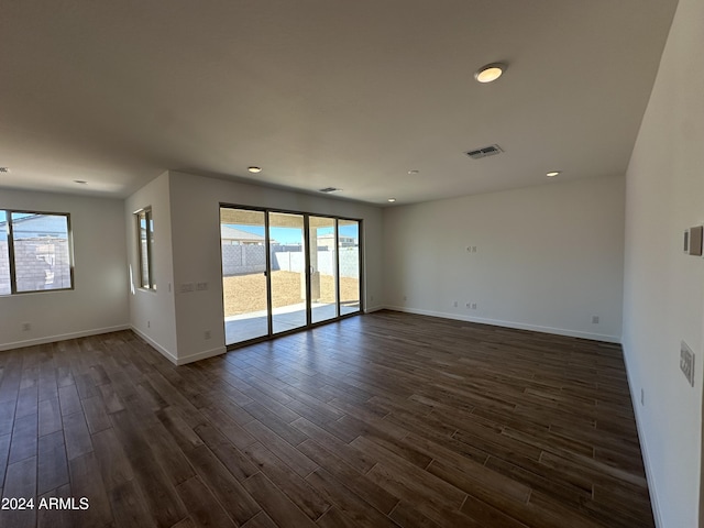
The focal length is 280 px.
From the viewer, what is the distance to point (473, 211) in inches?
224

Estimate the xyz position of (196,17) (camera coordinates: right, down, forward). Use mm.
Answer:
(-734, -1165, 1324)

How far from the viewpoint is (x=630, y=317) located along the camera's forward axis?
10.5ft

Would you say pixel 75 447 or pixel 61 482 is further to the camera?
pixel 75 447

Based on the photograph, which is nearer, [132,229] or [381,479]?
[381,479]

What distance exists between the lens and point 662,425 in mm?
1477

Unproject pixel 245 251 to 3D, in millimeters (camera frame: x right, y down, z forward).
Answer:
(-1767, -211, 4672)

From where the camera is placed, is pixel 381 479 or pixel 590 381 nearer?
pixel 381 479

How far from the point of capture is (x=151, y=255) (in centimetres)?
463

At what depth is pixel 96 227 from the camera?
536cm

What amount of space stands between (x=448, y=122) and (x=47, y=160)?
14.4ft

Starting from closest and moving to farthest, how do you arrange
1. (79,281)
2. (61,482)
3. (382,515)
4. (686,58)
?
(686,58)
(382,515)
(61,482)
(79,281)

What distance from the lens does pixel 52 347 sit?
471 cm

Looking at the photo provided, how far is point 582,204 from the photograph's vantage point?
14.9 ft

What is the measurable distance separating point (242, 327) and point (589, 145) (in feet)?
17.8

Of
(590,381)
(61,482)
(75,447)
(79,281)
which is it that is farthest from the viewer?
(79,281)

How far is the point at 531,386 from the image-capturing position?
119 inches

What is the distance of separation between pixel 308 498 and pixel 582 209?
5.41 m

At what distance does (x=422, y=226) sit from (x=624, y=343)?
3.90 metres

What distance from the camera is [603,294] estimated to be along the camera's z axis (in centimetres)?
442

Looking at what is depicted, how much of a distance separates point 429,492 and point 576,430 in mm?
1453

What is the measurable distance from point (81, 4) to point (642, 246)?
395 centimetres

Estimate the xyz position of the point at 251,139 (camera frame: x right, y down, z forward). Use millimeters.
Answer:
(-982, -1218, 2738)
